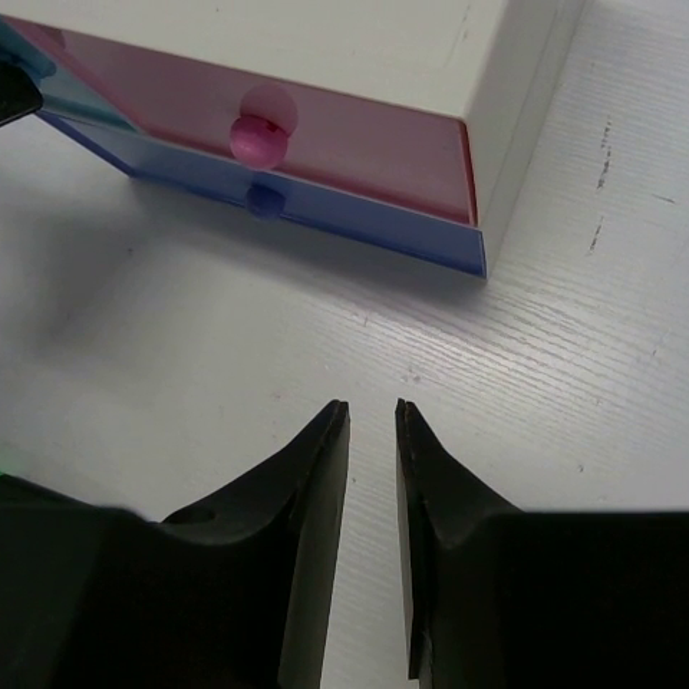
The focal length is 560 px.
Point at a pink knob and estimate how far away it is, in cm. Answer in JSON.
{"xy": [259, 142], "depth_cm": 18.0}
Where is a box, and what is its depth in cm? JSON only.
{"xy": [381, 122], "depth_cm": 14.8}
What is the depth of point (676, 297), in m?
0.271
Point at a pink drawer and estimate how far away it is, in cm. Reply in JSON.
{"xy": [389, 154], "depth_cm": 16.7}
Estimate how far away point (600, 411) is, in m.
0.269
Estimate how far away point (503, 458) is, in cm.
27.5
